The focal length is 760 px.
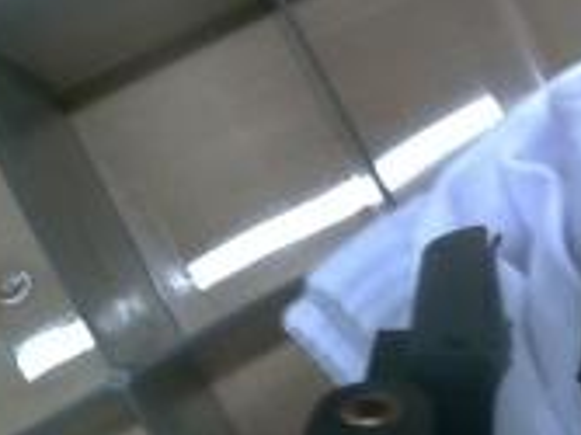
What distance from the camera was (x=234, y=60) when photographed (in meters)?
0.20

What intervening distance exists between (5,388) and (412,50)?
12.9cm

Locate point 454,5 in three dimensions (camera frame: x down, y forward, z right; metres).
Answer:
(-0.056, 0.196, 0.043)

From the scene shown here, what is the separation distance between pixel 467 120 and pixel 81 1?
0.09 metres

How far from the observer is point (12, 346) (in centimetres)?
19.9

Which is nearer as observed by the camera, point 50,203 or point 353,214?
point 50,203

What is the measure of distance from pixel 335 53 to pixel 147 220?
63 millimetres

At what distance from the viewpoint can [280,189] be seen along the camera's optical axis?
0.20 metres

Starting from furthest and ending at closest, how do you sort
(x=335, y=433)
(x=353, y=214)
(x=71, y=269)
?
(x=353, y=214)
(x=71, y=269)
(x=335, y=433)

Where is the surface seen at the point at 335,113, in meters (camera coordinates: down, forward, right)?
(-0.026, 0.195, 0.012)

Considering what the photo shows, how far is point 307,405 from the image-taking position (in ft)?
0.62

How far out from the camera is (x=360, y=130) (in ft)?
0.64

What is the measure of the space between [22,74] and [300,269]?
0.249ft

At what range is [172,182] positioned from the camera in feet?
0.65

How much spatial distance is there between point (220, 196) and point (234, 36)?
4.1 centimetres

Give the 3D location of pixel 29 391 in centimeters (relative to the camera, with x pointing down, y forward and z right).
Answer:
(4.2, 19.8, -6.0)

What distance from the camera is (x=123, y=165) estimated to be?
201 mm

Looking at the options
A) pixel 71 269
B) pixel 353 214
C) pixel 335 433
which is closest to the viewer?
pixel 335 433

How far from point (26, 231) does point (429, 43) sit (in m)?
0.11

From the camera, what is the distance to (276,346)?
0.19m

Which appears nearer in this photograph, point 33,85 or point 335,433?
point 335,433

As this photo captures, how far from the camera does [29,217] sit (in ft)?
0.49
